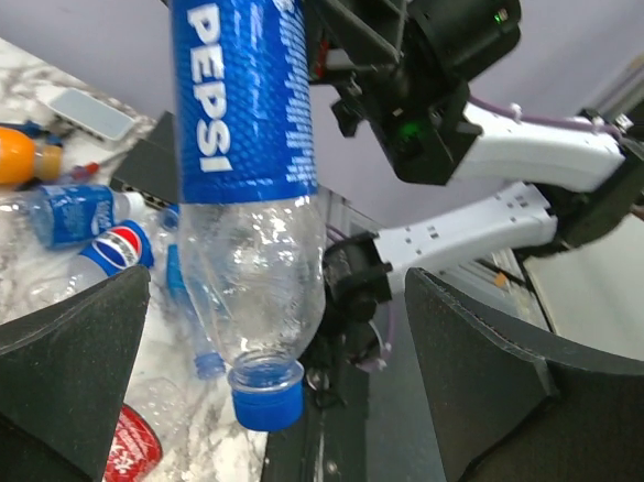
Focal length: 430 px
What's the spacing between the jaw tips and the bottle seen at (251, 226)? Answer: Estimated at 20mm.
